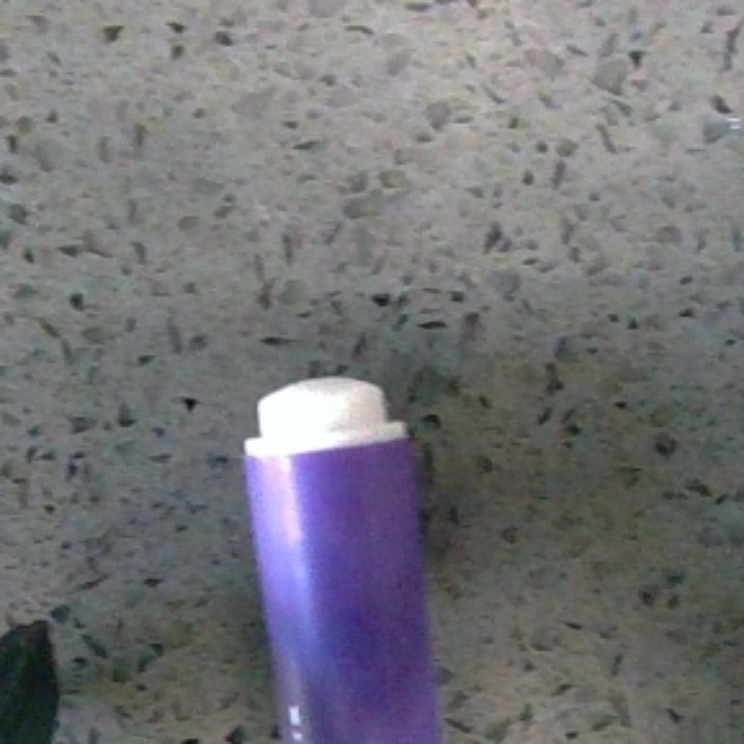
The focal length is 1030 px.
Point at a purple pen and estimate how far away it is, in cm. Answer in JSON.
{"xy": [333, 464], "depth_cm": 9.0}
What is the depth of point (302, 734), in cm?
9.4
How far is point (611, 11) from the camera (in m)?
0.10
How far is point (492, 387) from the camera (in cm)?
10.2
